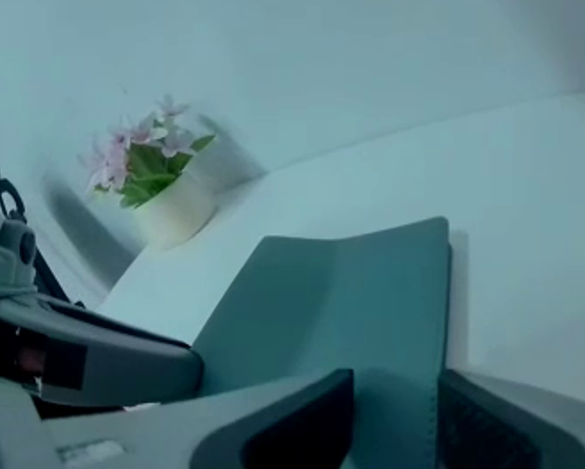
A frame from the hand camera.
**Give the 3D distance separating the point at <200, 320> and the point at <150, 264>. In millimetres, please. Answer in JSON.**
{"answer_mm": 250}

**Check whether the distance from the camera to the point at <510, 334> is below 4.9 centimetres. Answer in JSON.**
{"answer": false}

